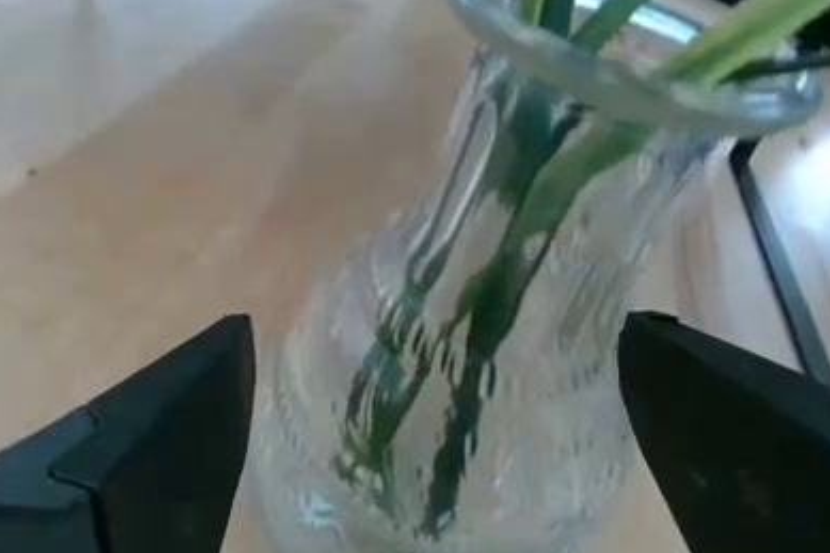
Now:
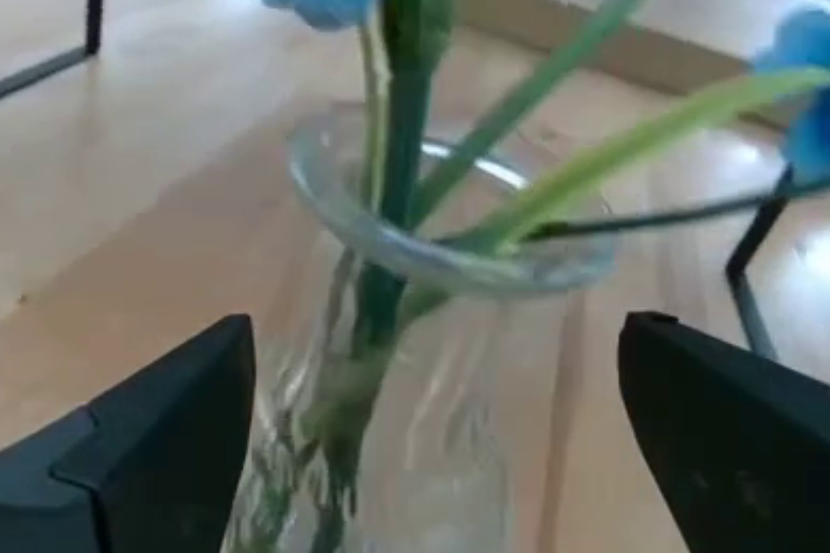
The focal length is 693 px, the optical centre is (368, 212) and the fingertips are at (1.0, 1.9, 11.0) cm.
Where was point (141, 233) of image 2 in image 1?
[144, 116]
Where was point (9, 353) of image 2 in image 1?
[17, 222]
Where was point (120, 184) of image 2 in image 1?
[120, 71]
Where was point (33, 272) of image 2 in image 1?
[39, 148]
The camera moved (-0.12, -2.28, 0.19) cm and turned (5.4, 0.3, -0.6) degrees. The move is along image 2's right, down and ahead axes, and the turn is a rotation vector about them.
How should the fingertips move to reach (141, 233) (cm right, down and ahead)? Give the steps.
Match in image 1: (144, 116)
Lens distortion: small
Without the rotation = (144, 116) rotated by (-5.4, -0.3, 0.6) degrees = (143, 179)
Shift in y = 179 - 233 = -54 px
Pixels from centre = 179 - 212 = -33 px
Depth = (focal length * move down - pixels from centre * move ahead) / shift = (693 * (-2.28) - (-33) * 0.19) / (-54) = (-1580.04 - (-6.27)) / (-54) = -1573.77 / (-54) = 29.1 cm
Right of the camera = (x - centre x) * depth / focal length = (141 - 368) * 29.1 / 693 = -9.5 cm
Down from the camera = (y - centre y) * depth / focal length = (233 - 212) * 29.1 / 693 = 0.9 cm
From the fingertips = (right, down, depth) - fingertips = (-9.5, 0.9, 29.1) - (1.0, 1.9, 11.0) = (-10.5, -1.0, 18.1) cm
Between the fingers? no
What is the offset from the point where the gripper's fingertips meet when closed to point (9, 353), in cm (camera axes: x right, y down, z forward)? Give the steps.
Match in image 1: (17, 222)
Lens distortion: small
Without the rotation = (17, 222) rotated by (-5.4, -0.3, 0.6) degrees = (10, 284)
Shift in y = 284 - 353 = -69 px
Pixels from centre = 284 - 212 = 72 px
Depth = (focal length * move down - pixels from centre * move ahead) / shift = (693 * (-2.28) - 72 * 0.19) / (-69) = (-1580.04 - 13.68) / (-69) = -1593.72 / (-69) = 23.1 cm
Right of the camera = (x - centre x) * depth / focal length = (9 - 368) * 23.1 / 693 = -12.0 cm
Down from the camera = (y - centre y) * depth / focal length = (353 - 212) * 23.1 / 693 = 4.7 cm
From the fingertips = (right, down, depth) - fingertips = (-12.0, 4.7, 23.1) - (1.0, 1.9, 11.0) = (-13.0, 2.8, 12.1) cm
Between the fingers? no
